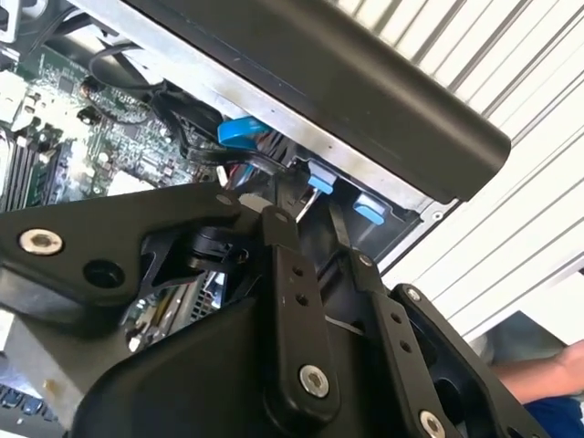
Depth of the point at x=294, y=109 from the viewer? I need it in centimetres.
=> Roughly 14.6 centimetres from the viewpoint.
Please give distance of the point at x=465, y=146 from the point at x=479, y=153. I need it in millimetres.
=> That's roughly 7 millimetres.
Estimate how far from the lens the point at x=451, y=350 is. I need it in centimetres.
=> I'd estimate 10.4 centimetres.
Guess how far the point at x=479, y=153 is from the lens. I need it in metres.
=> Its depth is about 0.152 metres.
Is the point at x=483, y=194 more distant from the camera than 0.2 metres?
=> Yes.
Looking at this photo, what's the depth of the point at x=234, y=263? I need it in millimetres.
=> 123 millimetres, roughly.
